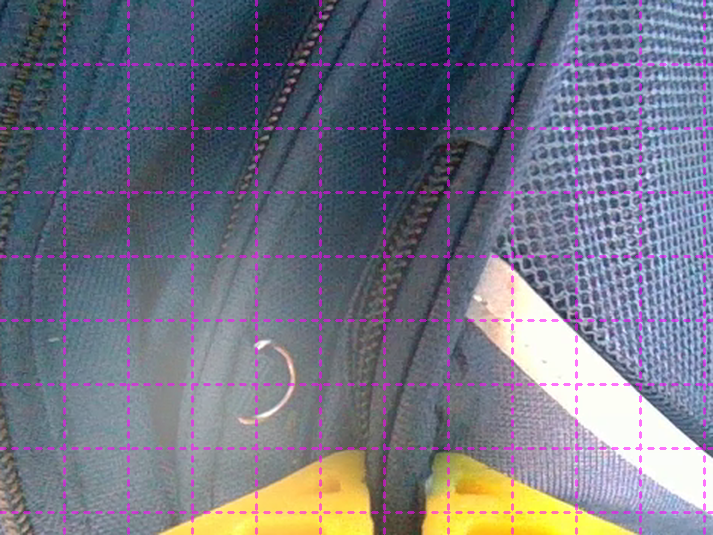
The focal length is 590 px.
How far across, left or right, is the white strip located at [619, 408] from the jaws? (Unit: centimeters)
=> Right by 3.7 centimetres.
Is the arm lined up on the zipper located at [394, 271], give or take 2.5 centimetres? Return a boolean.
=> False
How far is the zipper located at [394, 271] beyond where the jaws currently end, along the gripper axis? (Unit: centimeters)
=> Approximately 0.6 centimetres.
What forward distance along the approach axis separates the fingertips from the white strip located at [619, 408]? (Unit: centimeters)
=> Approximately 1.0 centimetres.
